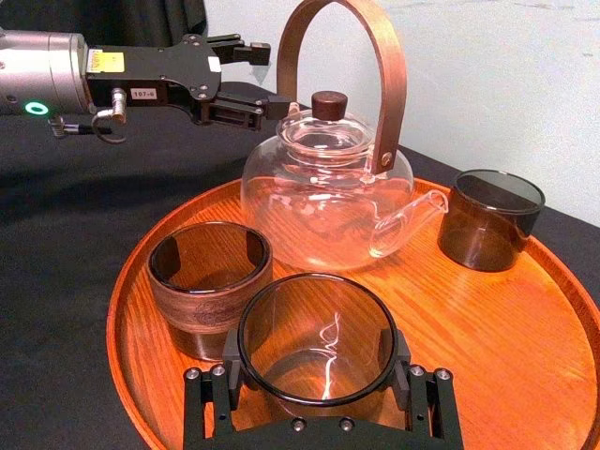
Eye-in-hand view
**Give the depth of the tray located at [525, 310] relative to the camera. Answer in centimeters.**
26.3

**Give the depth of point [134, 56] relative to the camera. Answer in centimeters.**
28.5

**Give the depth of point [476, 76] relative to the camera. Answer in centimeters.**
42.2

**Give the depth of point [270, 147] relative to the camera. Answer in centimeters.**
28.7

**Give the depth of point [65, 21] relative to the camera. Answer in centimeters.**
82.6

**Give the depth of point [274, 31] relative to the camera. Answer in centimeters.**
69.1

